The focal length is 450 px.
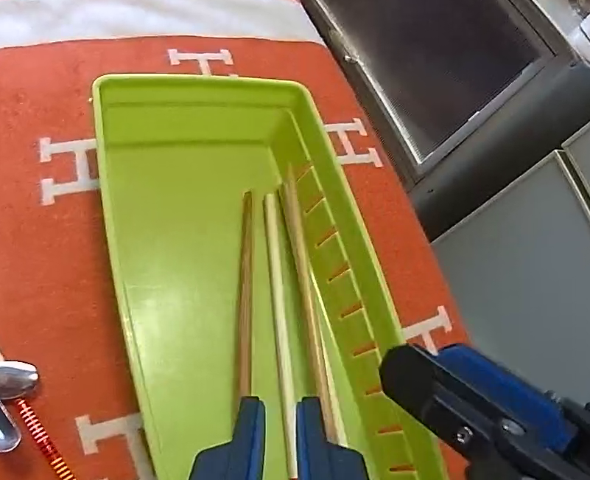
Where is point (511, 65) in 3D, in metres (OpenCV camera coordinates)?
(0.293, -0.243, 0.537)

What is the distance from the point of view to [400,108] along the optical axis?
715 millimetres

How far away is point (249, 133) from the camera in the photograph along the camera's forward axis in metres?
0.26

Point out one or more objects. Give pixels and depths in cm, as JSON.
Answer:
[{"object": "cloth", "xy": [1, 132], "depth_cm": 21.0}, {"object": "long lime-green tray", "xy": [178, 237], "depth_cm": 22.3}]

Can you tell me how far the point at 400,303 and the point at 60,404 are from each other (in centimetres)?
19.3

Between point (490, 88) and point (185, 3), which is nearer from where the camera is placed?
point (185, 3)

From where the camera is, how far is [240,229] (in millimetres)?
240

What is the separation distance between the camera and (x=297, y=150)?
25.4 centimetres

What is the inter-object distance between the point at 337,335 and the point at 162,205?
112 millimetres

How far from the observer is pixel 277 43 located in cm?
33.9

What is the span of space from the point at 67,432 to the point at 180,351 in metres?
0.06

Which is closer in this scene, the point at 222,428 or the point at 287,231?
the point at 222,428

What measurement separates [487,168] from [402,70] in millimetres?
211

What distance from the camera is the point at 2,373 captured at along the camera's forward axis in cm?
15.1

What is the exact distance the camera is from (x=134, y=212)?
0.716 ft

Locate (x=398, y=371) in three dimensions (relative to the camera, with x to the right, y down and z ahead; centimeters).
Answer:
(3.4, 4.3, 14.2)

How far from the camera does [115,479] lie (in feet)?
0.52

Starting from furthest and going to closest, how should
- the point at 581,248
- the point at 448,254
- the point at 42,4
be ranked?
the point at 448,254
the point at 581,248
the point at 42,4
